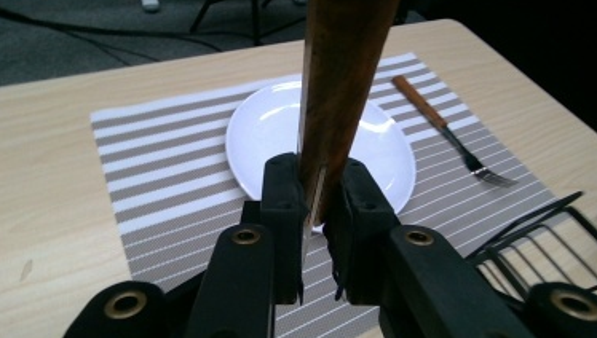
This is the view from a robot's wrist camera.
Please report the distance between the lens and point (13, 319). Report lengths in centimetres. About 23.5 centimetres.
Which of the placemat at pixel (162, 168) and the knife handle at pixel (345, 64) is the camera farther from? The placemat.
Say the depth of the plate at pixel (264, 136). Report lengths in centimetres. About 37.1 centimetres.
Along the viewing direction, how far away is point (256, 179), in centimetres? About 33.2 centimetres.
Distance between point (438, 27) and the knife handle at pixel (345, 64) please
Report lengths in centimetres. About 63.3 centimetres.
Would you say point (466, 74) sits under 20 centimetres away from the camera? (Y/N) N.
